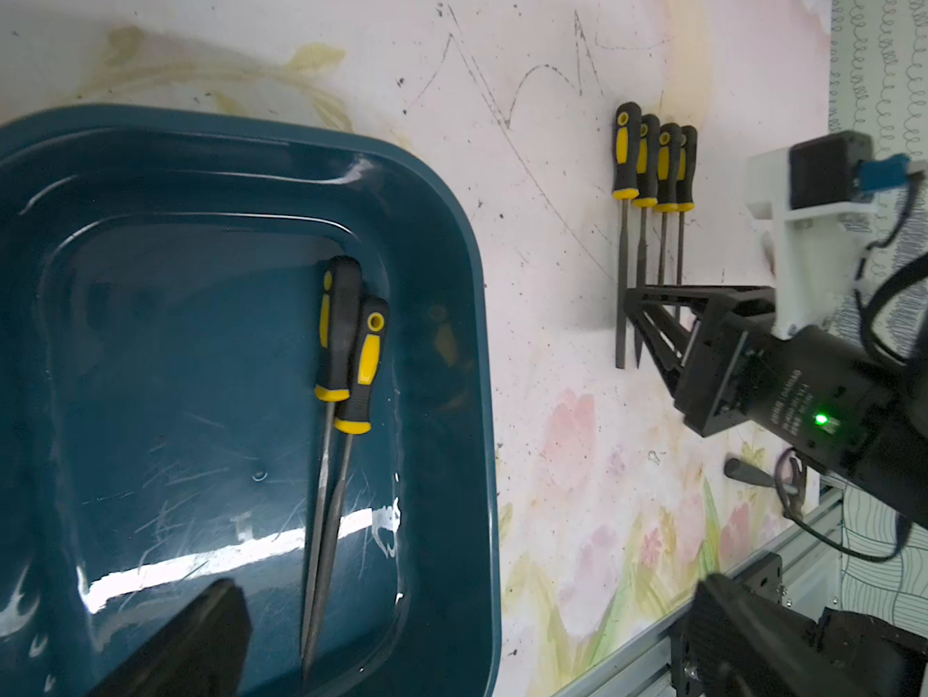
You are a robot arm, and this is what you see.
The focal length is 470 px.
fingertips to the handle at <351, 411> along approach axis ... 0.120 m
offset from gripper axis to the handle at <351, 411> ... 0.056 m left; 0.041 m down
